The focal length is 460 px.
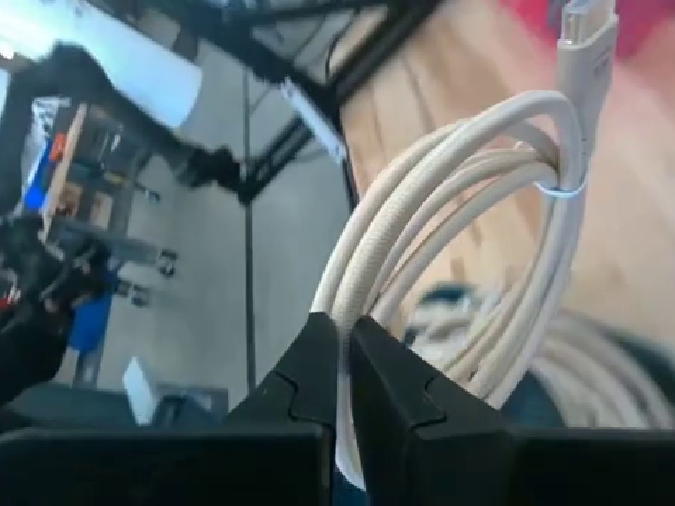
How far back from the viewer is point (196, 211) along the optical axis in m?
3.55

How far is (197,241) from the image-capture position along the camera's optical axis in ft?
10.92

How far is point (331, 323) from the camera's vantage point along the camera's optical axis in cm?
10.0

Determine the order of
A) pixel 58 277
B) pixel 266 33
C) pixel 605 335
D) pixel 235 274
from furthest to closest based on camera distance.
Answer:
pixel 235 274
pixel 266 33
pixel 58 277
pixel 605 335

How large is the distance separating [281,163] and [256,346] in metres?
1.58

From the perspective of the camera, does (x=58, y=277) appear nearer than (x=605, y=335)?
No

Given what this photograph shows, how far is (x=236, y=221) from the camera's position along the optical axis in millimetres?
2939

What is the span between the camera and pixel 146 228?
420.4cm

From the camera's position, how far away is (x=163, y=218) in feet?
13.41

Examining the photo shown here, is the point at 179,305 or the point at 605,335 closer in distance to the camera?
the point at 605,335

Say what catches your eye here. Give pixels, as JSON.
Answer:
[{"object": "coiled white USB cable", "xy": [466, 241]}]

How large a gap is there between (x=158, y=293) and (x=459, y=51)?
339.9 centimetres

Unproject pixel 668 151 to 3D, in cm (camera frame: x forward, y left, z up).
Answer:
(38.1, -25.9, 8.0)

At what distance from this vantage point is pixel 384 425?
7.3cm

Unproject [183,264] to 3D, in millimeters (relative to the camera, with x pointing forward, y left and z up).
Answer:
(3387, 1172, -91)

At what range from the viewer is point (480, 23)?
0.59m

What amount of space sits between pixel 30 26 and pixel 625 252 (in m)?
4.28

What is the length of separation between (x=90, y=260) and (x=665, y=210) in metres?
0.63
